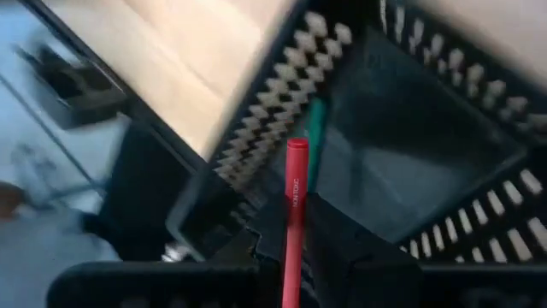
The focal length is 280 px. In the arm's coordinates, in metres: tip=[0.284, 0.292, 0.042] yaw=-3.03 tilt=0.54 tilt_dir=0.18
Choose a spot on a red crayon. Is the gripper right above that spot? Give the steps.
Red crayon: at (296, 185)
Where the gripper would land: (340, 157)
Gap right in the picture ≈ 0.001 m
Gap up in the picture ≈ 0.010 m (measured parallel to the ground, though from here the point appears below the landing spot)
Picture right, in the arm's axes = (cos(yaw), sin(yaw)) = (cos(-3.03), sin(-3.03)) = (-0.994, -0.111)
Picture up, in the arm's axes = (-sin(yaw), cos(yaw)) = (0.111, -0.994)
Move = gap right × picture right + gap up × picture up = 0.001 × (-0.994, -0.111) + 0.010 × (0.111, -0.994) = (0.000, -0.010) m
Goal = tip + move = (0.284, 0.292) + (0.000, -0.010) = (0.284, 0.282) m
Distance to move = √(0.000² + (-0.010)²) = 0.010 m
Lined up (within 0.02 m)? 0.010 < 0.02, so yes
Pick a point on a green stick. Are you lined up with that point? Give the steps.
Green stick: at (316, 128)
Where the gripper would land: (340, 157)
Gap right in the picture ≈ -0.013 m
Gap up in the picture ≈ 0.016 m
Picture right, in the arm's axes = (cos(yaw), sin(yaw)) = (cos(-3.03), sin(-3.03)) = (-0.994, -0.111)
Picture up, in the arm's axes = (-sin(yaw), cos(yaw)) = (0.111, -0.994)
Move = gap right × picture right + gap up × picture up = -0.013 × (-0.994, -0.111) + 0.016 × (0.111, -0.994) = (0.015, -0.014) m
Goal = tip + move = (0.284, 0.292) + (0.015, -0.014) = (0.299, 0.278) m
Distance to move = √(0.015² + (-0.014)²) = 0.021 m
Lined up (within 0.02 m)? 0.021 ≥ 0.02, so no
